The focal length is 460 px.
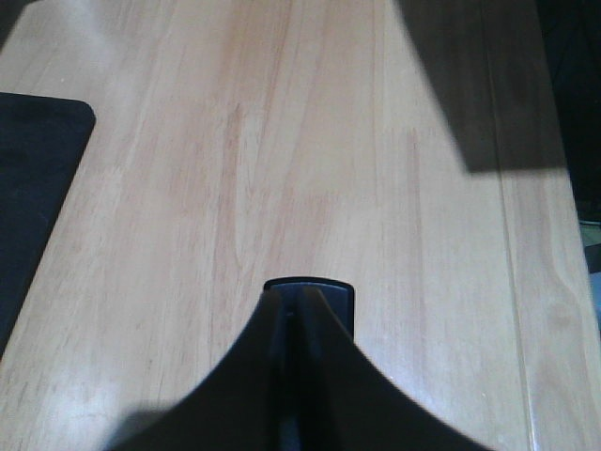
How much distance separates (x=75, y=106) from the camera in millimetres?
289

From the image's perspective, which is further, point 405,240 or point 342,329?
point 405,240

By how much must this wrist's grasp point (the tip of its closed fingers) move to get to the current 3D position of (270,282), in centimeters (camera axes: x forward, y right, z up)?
(4.0, -0.6, 0.3)

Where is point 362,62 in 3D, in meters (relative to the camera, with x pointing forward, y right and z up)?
(0.315, 0.049, 0.096)

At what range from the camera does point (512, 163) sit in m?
0.275

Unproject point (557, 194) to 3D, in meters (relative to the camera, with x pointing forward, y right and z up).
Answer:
(0.265, 0.152, 0.006)

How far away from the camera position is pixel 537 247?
0.823 ft

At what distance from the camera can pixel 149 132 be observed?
0.955 feet

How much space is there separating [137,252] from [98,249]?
2.4 cm

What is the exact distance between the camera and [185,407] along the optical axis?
0.068 metres

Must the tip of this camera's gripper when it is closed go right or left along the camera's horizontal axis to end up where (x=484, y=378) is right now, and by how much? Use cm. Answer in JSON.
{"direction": "right", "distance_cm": 9.2}

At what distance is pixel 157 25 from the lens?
0.337 meters

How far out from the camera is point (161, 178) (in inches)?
10.87

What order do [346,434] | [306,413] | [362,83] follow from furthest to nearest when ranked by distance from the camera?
[362,83], [306,413], [346,434]

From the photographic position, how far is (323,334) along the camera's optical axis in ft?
0.302

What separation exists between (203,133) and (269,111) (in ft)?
0.146

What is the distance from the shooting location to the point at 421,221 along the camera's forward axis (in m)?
0.259

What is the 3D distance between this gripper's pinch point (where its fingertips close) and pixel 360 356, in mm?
38

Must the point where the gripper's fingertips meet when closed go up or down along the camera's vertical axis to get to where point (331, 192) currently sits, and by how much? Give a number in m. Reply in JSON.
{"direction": "up", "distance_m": 0.037}

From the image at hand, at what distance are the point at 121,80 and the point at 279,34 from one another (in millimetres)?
113

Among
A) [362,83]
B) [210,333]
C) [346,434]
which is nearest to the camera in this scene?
[346,434]

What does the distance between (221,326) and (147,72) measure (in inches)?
7.11

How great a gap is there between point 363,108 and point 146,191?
14.3 centimetres

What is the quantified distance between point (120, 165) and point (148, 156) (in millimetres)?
17

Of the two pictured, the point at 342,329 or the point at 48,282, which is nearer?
the point at 342,329

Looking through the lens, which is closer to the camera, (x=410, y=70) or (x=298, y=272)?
(x=298, y=272)

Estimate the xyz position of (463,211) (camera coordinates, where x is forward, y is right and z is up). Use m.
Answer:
(0.261, 0.097, -0.004)
